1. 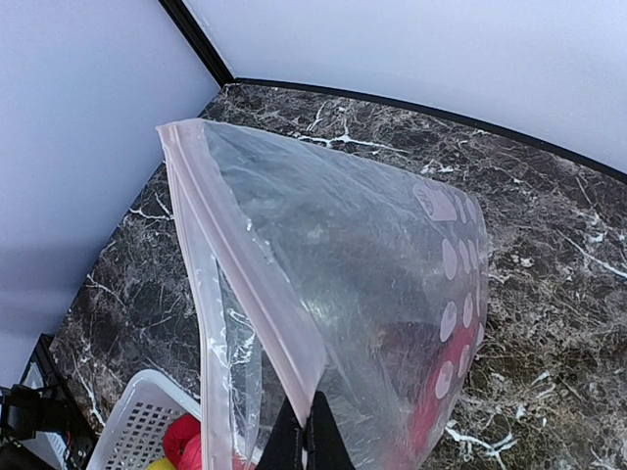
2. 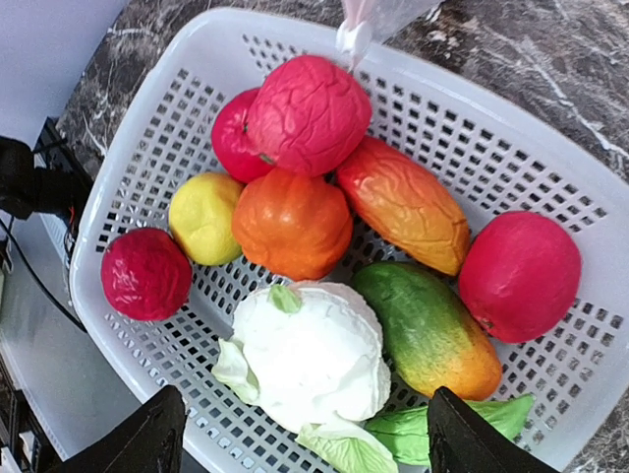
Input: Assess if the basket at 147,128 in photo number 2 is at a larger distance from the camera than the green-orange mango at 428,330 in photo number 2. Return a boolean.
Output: True
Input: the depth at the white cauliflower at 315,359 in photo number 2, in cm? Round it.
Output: 17 centimeters
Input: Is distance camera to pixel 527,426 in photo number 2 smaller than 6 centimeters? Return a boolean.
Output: False
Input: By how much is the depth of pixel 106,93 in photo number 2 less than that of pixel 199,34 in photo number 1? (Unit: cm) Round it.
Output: 21 centimeters
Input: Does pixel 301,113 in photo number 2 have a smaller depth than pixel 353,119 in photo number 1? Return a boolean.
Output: True
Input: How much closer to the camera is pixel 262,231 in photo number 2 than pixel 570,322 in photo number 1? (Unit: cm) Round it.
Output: 8 centimeters
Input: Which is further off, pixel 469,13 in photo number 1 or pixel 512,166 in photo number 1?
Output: Pixel 512,166 in photo number 1
